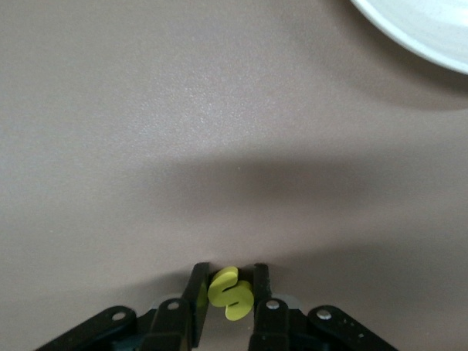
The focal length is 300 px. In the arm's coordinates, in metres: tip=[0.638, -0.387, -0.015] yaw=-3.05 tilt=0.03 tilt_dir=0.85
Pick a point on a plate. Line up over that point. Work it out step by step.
Plate: at (441, 18)
Where the gripper would land: (229, 282)
Offset right in the image: about 0.106 m
Offset up in the image: about 0.133 m
Image right, in the arm's axes = (cos(yaw), sin(yaw)) = (cos(-3.05), sin(-3.05)) = (-0.996, -0.091)
Image up, in the arm's axes = (-sin(yaw), cos(yaw)) = (0.091, -0.996)
Move = offset right * image right + offset up * image up = 0.106 * (-0.996, -0.091) + 0.133 * (0.091, -0.996) = (-0.093, -0.142) m
Target = tip + move = (0.638, -0.387) + (-0.093, -0.142) = (0.545, -0.529) m
Distance to move = sqrt((-0.093)^2 + (-0.142)^2) = 0.170 m
Lined up before the move (within 0.02 m)? 0.170 >= 0.02, so no
